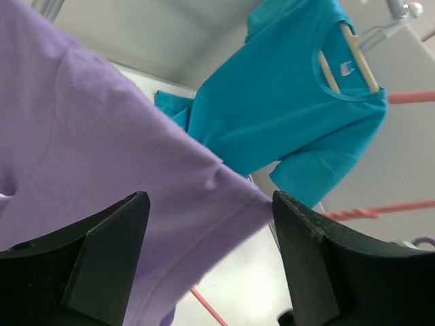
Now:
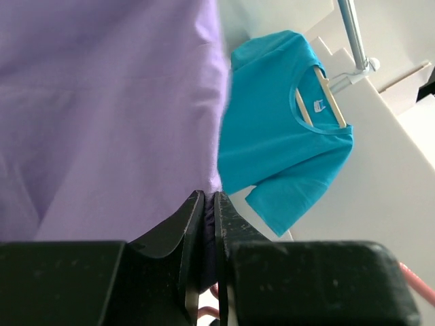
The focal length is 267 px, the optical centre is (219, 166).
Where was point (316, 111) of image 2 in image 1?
[343, 74]
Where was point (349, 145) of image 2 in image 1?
[382, 112]
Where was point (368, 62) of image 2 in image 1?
[407, 9]
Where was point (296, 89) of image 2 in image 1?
[320, 52]
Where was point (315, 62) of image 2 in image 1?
[340, 18]
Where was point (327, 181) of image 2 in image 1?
[356, 153]
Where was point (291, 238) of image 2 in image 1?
[323, 209]
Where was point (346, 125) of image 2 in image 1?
[378, 89]
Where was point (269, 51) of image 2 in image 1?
[288, 10]
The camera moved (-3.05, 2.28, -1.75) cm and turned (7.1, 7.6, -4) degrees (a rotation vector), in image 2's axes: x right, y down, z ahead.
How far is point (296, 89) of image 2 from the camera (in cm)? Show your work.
Same point in image 1: (320, 52)
Lens distortion: small
Corrected for the turn = (320, 52) rotated by (-7.1, -7.6, 4) degrees = (284, 98)
Parallax in x = 284 - 296 = -12 px
Pixels from centre = 284 - 219 = 65 px
Depth = (focal length * move right - pixels from centre * move ahead) / parallax = (267 * (-3.05) - 65 * (-1.75)) / (-12) = (-814.35 - (-113.75)) / (-12) = -700.6 / (-12) = 58.4 cm
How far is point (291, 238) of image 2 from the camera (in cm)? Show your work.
Same point in image 1: (323, 209)
Lens distortion: small
Corrected for the turn = (323, 209) rotated by (-7.1, -7.6, 4) degrees = (282, 247)
Parallax in x = 282 - 291 = -9 px, too small to triangulate
Depth: about 75.1 cm
